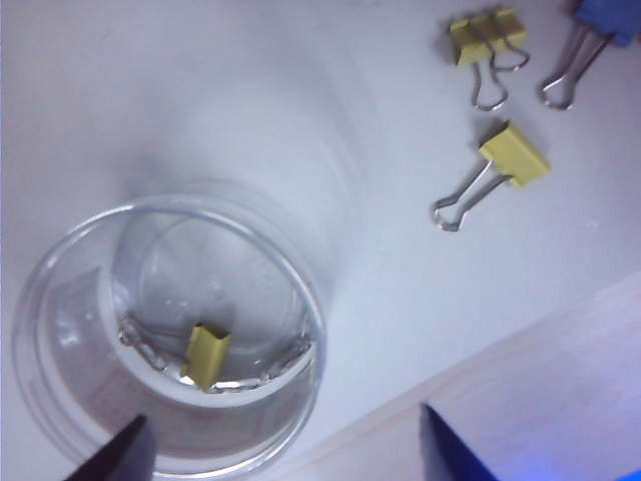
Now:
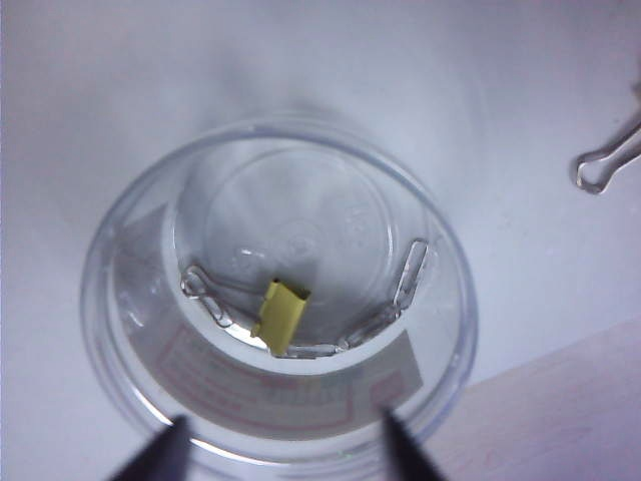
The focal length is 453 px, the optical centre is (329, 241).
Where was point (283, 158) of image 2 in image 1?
[197, 222]
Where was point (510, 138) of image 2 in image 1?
[378, 193]
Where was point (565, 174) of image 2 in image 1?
[426, 215]
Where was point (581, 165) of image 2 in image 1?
[437, 209]
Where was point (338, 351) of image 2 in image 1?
[260, 383]
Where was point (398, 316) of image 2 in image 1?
[307, 348]
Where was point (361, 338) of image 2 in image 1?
[279, 370]
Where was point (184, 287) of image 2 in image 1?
[122, 337]
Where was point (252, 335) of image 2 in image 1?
[182, 374]
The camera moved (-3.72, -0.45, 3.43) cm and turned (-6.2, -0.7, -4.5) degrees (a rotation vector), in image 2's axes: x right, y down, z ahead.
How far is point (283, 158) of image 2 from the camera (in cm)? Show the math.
Match in image 1: (197, 222)
Lens distortion: small
Corrected for the turn = (197, 222) rotated by (6.2, 0.7, 4.5) degrees = (205, 162)
Parallax in x = 205 - 283 = -78 px
Pixels from centre = 205 - 329 = -124 px
Depth = (focal length × move right - pixels from centre × move ahead) / parallax = (453 × (-3.72) - (-124) × 3.43) / (-78) = (-1685.16 - (-425.32)) / (-78) = -1259.84 / (-78) = 16.2 cm
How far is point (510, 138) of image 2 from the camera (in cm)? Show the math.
Match in image 1: (378, 193)
Lens distortion: small
Corrected for the turn = (378, 193) rotated by (6.2, 0.7, 4.5) degrees = (390, 147)
Parallax in x = 390 - 510 = -120 px
Pixels from centre = 390 - 329 = 61 px
Depth = (focal length × move right - pixels from centre × move ahead) / parallax = (453 × (-3.72) - 61 × 3.43) / (-120) = (-1685.16 - 209.23) / (-120) = -1894.39 / (-120) = 15.8 cm
